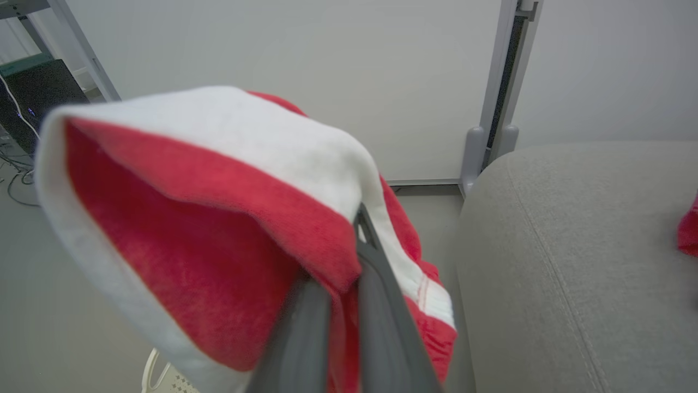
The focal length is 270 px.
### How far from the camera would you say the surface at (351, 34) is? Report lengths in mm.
Estimated at 563 mm.

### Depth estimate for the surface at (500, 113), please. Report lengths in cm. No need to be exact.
Close to 64 cm.

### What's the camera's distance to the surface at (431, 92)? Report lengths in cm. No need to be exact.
Close to 62 cm.

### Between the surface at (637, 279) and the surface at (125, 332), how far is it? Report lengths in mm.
My estimate is 902 mm.

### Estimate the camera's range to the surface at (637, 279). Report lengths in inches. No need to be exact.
Around 8 in.

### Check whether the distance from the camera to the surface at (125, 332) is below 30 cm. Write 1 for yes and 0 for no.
0

